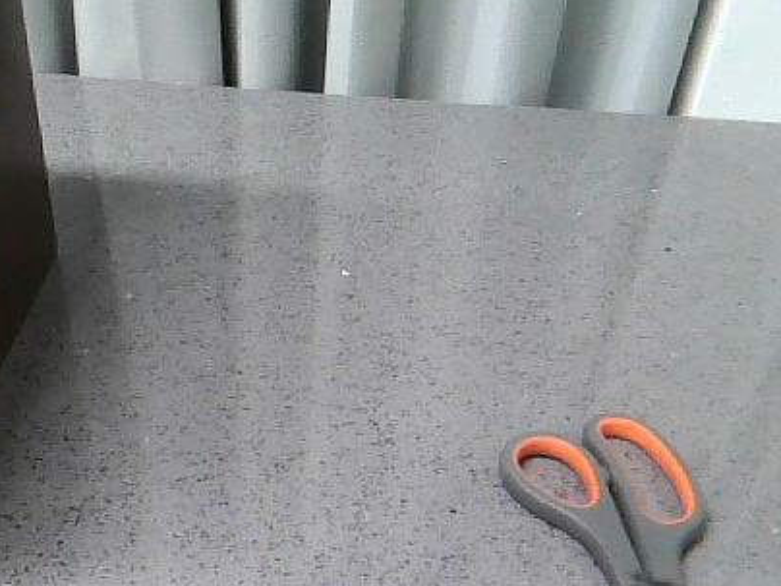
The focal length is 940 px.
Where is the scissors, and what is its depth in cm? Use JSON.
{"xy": [640, 544], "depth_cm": 36.3}
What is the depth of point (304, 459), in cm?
40.5
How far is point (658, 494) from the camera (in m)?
0.394
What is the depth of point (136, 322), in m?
0.478
